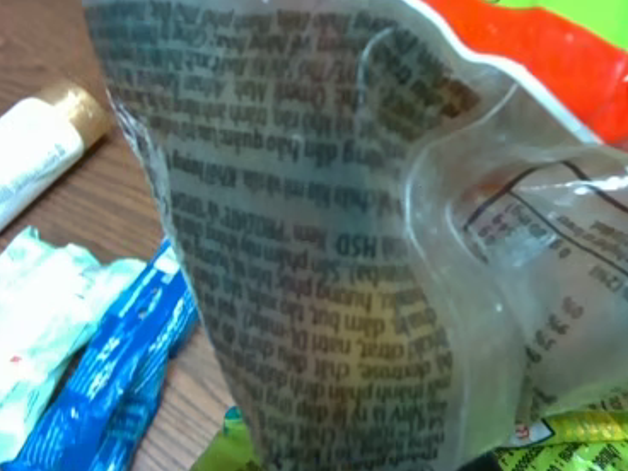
[request] how far behind the spot at pixel column 156, row 369, depth-wise, is the spot at pixel column 23, row 94? No need to be exact.
[reply] 107 mm
[request] Let me know the depth of the spot at pixel column 69, row 246. No need to be exact.
[reply] 367 mm
[request] Roughly how far is the spot at pixel column 140, row 442 from the spot at pixel column 75, row 318 in the actual scene? No need to be exact.
[reply] 83 mm
[request] So how far is the spot at pixel column 156, row 369 from the spot at pixel column 23, row 94? No need to be exact.
[reply] 249 mm
[request] how far is the spot at pixel column 50, row 125 from the spot at pixel column 69, row 246 in real life
No need to be exact.
[reply] 85 mm
[request] For this image, determine the depth of the spot at pixel column 140, row 442. No need to be exact.
[reply] 349 mm
